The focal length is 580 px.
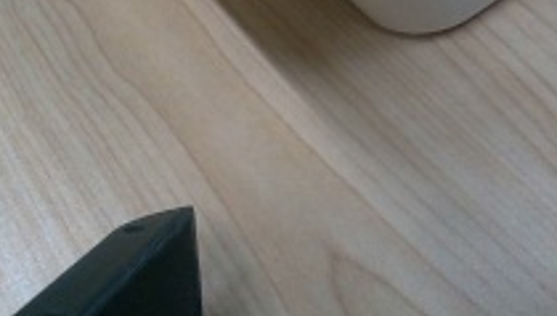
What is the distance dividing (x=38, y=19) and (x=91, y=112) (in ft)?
0.113

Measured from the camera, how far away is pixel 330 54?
0.135 metres

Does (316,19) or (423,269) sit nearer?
(423,269)

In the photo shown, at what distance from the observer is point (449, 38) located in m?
0.132

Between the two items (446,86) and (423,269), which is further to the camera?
(446,86)

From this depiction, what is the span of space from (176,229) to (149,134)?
0.050 metres

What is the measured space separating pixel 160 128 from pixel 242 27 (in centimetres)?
3.2

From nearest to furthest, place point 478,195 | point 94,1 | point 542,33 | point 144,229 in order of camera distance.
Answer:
point 144,229 < point 478,195 < point 542,33 < point 94,1

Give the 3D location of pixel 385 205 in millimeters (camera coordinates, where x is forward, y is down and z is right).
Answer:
(111, 9, 21)

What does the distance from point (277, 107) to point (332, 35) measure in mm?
24

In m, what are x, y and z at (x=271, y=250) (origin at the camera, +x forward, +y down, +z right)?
(0.109, 0.018, -0.001)

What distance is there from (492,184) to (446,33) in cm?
4.2

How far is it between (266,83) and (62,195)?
1.89 inches

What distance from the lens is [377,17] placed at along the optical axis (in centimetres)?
12.5

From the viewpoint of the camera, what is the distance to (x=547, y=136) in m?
0.114

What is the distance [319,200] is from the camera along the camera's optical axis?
0.114m

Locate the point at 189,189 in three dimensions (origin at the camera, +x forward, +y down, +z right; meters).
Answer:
(0.120, 0.007, -0.017)

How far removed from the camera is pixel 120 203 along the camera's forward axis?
120 mm

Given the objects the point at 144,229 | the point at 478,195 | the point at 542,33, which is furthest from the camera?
the point at 542,33

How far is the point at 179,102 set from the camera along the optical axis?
0.133m

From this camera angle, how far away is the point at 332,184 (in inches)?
4.55

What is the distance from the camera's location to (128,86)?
0.138 m
